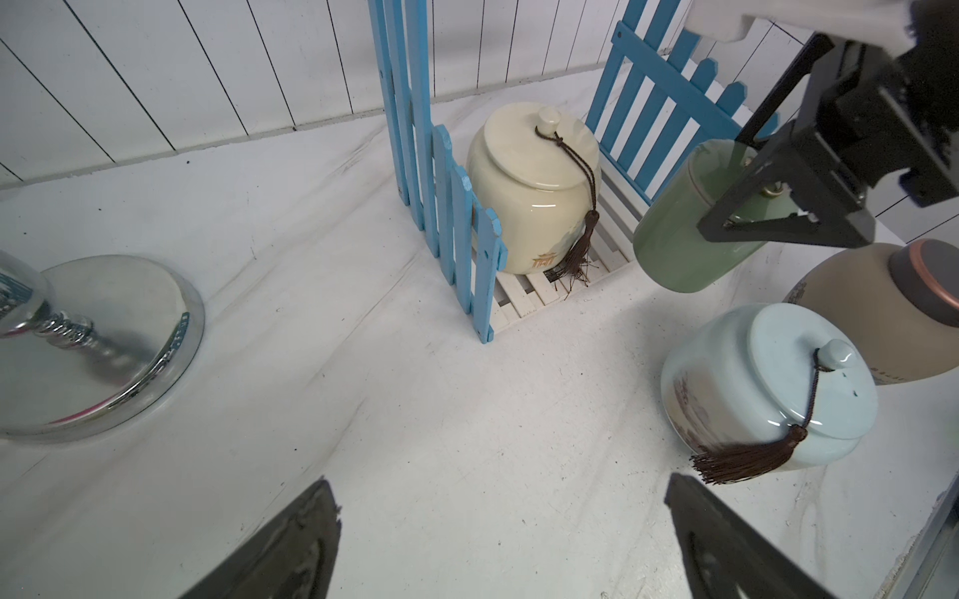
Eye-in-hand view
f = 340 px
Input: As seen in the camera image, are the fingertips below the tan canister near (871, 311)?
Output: yes
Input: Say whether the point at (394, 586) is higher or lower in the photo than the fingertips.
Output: lower
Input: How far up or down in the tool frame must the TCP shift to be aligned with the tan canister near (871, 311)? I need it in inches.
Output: 1.9 in down
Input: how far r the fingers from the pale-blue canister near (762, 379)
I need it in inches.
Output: 9.2 in
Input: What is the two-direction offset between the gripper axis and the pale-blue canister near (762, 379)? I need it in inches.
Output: 7.4 in to the right and 2.5 in down
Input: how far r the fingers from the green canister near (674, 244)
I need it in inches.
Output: 8.8 in
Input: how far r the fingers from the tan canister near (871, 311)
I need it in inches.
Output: 14.7 in
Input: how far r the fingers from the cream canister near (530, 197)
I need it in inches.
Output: 8.4 in
